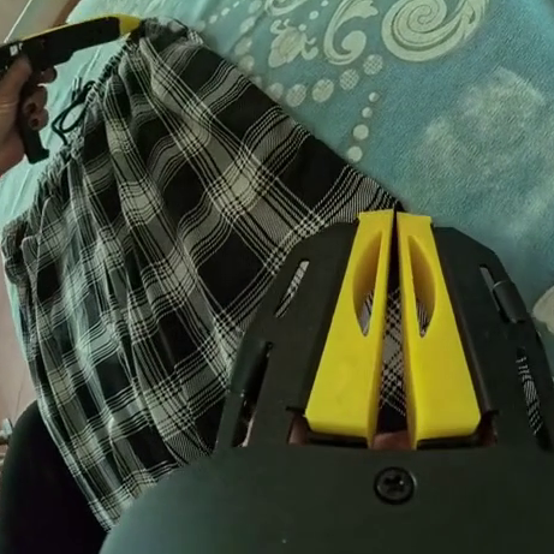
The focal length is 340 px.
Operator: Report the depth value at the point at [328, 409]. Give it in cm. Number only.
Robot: 6.6
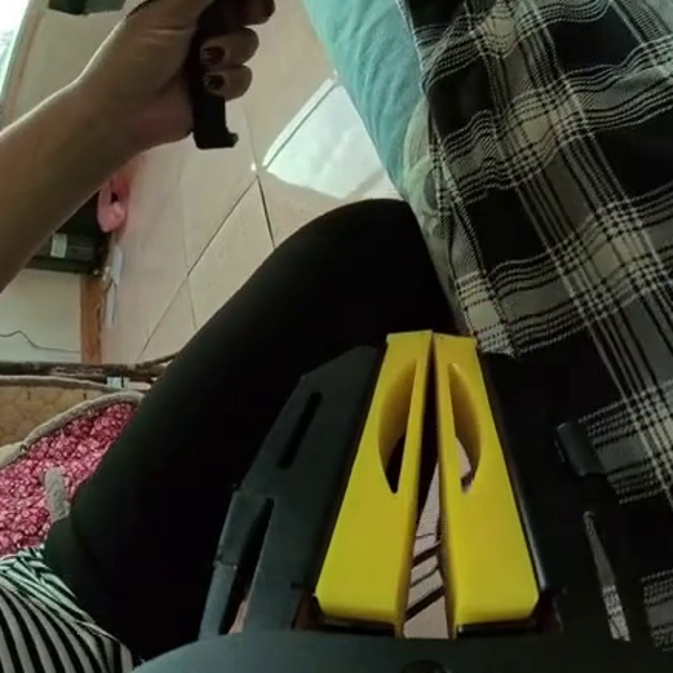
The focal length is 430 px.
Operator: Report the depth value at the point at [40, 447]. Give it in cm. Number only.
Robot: 62.6
